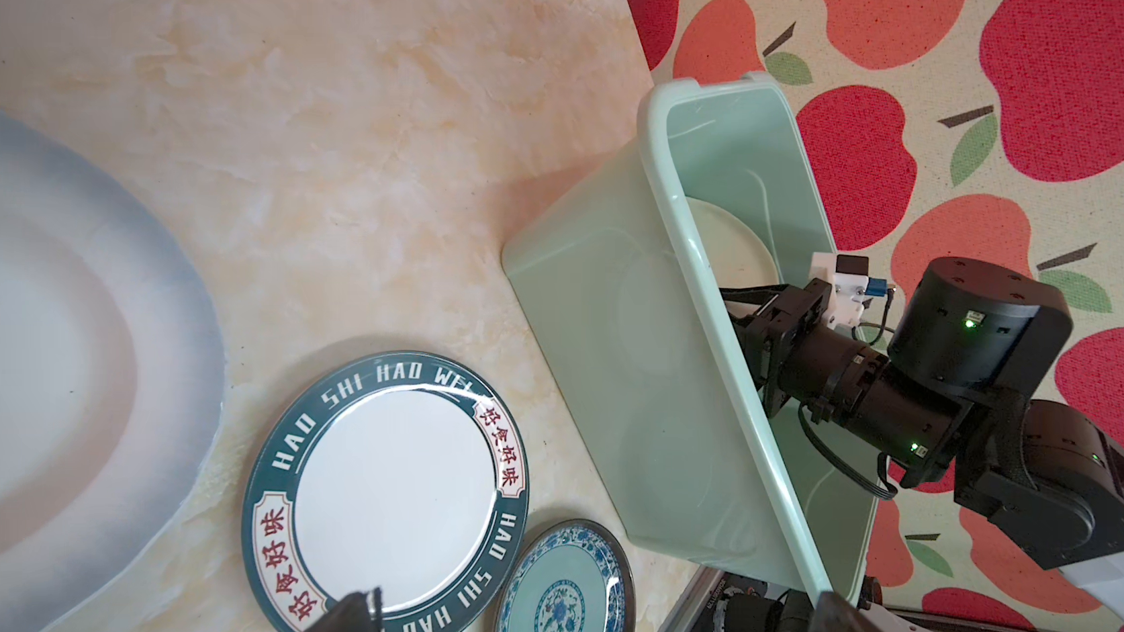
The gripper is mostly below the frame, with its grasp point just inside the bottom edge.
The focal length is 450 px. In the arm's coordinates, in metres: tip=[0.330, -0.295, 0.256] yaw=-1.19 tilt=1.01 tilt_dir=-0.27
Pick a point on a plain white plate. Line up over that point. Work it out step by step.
Plain white plate: pixel (89, 337)
Going straight down, the gripper lands at: (307, 535)
Offset right in the image: about -0.105 m
Offset up in the image: about 0.091 m
Image right, in the arm's axes = (cos(yaw), sin(yaw)) = (cos(-1.19), sin(-1.19)) = (0.372, -0.928)
Image up, in the arm's axes = (-sin(yaw), cos(yaw)) = (0.928, 0.372)
Move = offset right * image right + offset up * image up = -0.105 * (0.372, -0.928) + 0.091 * (0.928, 0.372) = (0.045, 0.131) m
New position = tip + move = (0.330, -0.295) + (0.045, 0.131) = (0.375, -0.164) m
Length of the move = sqrt(0.045^2 + 0.131^2) = 0.139 m
Lined up before moving (within 0.02 m)? 0.139 >= 0.02, so no
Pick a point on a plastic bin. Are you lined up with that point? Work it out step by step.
Plastic bin: pixel (725, 491)
Going straight down, the gripper lands at: (307, 535)
Offset right in the image: about 0.227 m
Offset up in the image: about 0.021 m
Image right, in the arm's axes = (cos(yaw), sin(yaw)) = (cos(-1.19), sin(-1.19)) = (0.372, -0.928)
Image up, in the arm's axes = (-sin(yaw), cos(yaw)) = (0.928, 0.372)
Move = offset right * image right + offset up * image up = 0.227 * (0.372, -0.928) + 0.021 * (0.928, 0.372) = (0.104, -0.203) m
New position = tip + move = (0.330, -0.295) + (0.104, -0.203) = (0.434, -0.498) m
Length of the move = sqrt(0.104^2 + (-0.203)^2) = 0.228 m
Lined up (within 0.02 m)? 0.228 >= 0.02, so no
